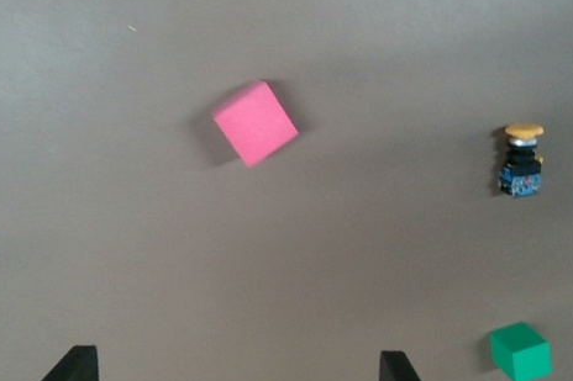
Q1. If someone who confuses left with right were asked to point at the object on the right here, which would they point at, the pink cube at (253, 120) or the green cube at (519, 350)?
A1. The pink cube.

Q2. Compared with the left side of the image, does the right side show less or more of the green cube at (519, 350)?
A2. More.

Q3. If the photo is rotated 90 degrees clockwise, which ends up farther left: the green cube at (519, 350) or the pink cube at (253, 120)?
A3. The green cube.

